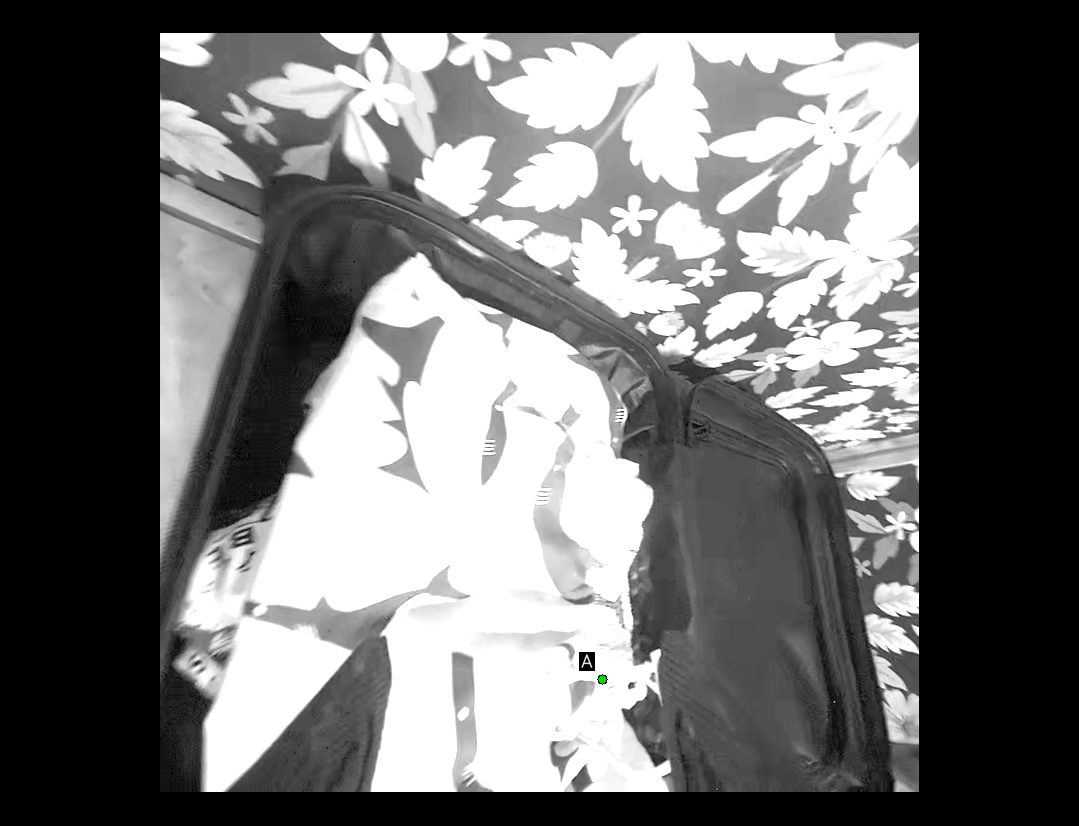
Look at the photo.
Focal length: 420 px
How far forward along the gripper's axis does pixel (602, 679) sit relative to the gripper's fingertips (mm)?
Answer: 99 mm.
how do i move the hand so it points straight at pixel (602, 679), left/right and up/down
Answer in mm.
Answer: 43 mm to the right / 159 mm down.
